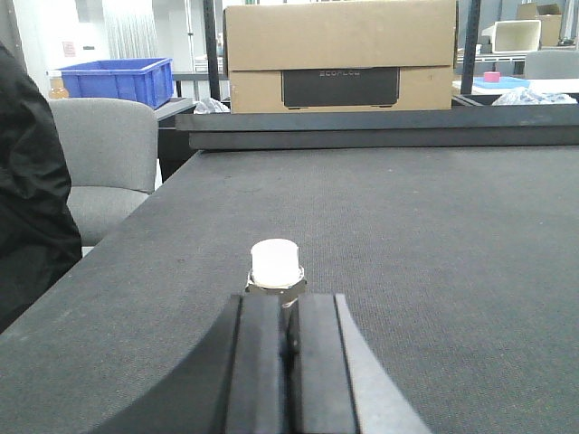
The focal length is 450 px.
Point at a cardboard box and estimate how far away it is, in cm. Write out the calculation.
Position in the image: (328, 56)
Edges: (226, 58), (454, 54)
Size in the image = √((454 - 226)² + (58 - 54)²) = 228 px
Real size ≈ 47.1 cm
Depth = focal length · real size / size in the image = 450 · 47.1 / 228 = 93.0 cm
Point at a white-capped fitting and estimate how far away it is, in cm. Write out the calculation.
Position in the image: (276, 268)
Edges: (275, 238), (277, 287)
Size in the image = √((277 - 275)² + (287 - 238)²) = 49 px
Real size ≈ 3.3 cm
Depth = focal length · real size / size in the image = 450 · 3.3 / 49 = 30.3 cm
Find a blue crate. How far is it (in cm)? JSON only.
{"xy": [143, 80], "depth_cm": 152.5}
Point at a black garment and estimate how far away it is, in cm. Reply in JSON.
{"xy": [39, 231], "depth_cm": 70.3}
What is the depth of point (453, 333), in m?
0.360
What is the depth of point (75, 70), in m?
1.645
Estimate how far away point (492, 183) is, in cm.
71.5
